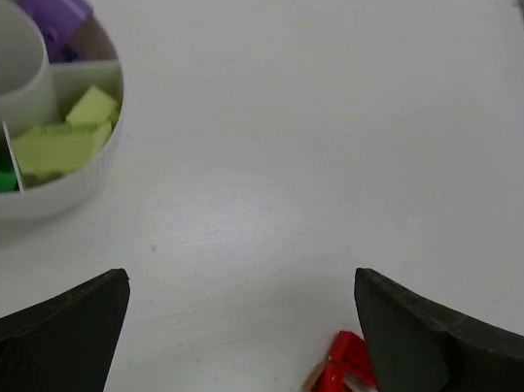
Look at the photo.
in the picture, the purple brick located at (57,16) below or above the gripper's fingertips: above
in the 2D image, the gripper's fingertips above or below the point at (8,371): above
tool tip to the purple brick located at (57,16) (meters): 0.203
